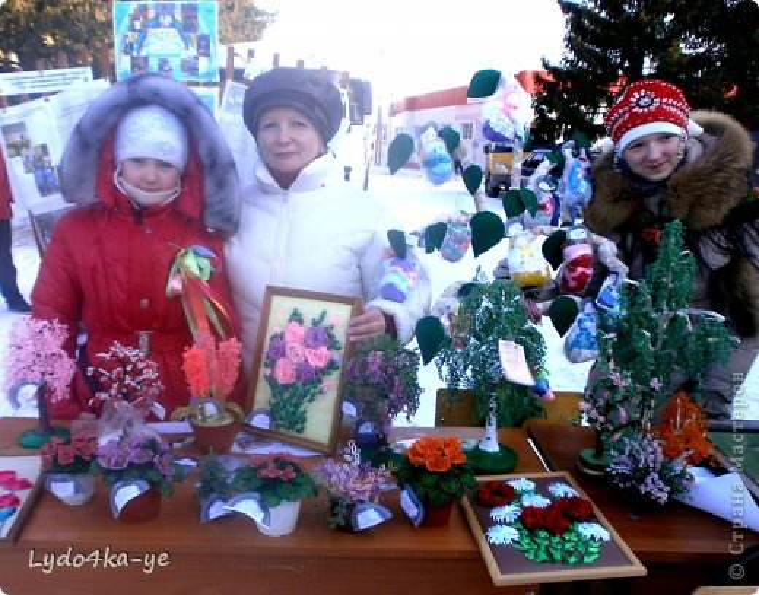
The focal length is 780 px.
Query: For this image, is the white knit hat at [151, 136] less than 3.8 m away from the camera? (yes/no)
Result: Yes
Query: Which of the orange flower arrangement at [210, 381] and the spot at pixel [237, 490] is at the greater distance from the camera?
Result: The orange flower arrangement at [210, 381]
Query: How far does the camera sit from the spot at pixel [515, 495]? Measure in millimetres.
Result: 1744 mm
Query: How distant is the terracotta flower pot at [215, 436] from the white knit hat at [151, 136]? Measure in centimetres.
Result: 71.8 cm
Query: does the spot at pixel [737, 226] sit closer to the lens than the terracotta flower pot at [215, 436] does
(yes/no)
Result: No
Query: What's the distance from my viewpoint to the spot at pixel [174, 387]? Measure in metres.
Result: 1.974 m
